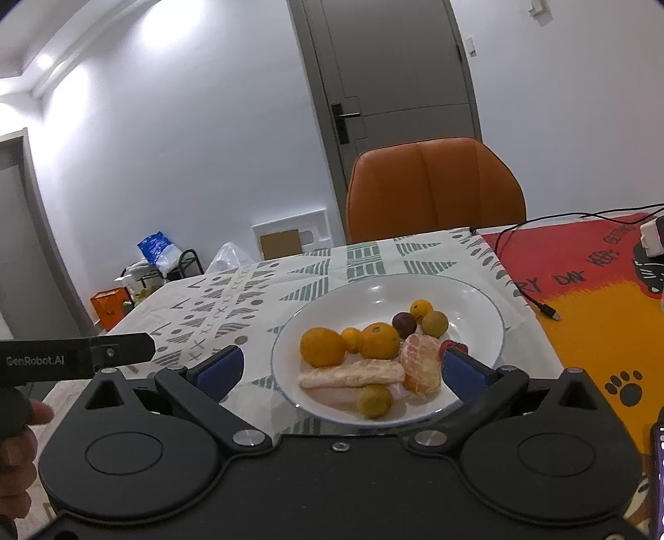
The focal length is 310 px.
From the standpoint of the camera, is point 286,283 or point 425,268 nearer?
point 425,268

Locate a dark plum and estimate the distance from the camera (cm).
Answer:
(404, 325), 29.2 cm

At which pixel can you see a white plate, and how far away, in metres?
(477, 299), 0.283 metres

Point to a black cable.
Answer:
(548, 310)

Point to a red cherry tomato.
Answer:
[450,344]

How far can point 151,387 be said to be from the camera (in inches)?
3.01

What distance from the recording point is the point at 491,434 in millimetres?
54

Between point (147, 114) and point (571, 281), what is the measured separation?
2313mm

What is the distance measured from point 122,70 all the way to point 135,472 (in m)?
2.537

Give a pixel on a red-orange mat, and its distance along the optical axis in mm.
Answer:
(581, 283), 316 mm

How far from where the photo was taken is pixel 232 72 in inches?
58.10

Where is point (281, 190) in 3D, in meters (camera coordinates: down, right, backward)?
(-0.498, -0.352, -1.779)

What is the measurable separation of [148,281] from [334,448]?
2391 mm

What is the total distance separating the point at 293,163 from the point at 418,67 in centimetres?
91.9

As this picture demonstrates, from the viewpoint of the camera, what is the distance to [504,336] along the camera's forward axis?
0.221 m

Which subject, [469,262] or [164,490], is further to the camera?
[469,262]

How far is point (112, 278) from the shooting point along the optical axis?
213.6cm

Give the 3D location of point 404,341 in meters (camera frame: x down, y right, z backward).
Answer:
(0.065, 0.061, -0.293)

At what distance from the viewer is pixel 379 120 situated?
1.561m

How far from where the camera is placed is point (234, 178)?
1.763m

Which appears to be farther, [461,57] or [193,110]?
[193,110]

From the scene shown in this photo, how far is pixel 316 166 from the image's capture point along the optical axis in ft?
5.588
